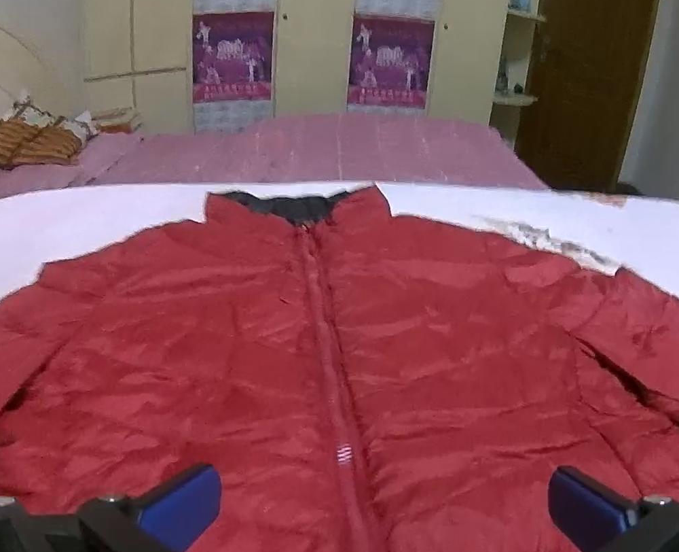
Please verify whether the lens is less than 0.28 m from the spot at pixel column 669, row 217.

no

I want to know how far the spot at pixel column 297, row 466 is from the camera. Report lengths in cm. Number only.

21.4

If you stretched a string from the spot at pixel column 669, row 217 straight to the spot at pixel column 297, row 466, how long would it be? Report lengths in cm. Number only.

62.4

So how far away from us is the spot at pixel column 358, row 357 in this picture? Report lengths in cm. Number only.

28.6

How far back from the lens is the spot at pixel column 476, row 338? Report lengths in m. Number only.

0.305

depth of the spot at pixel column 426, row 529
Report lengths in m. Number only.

0.185

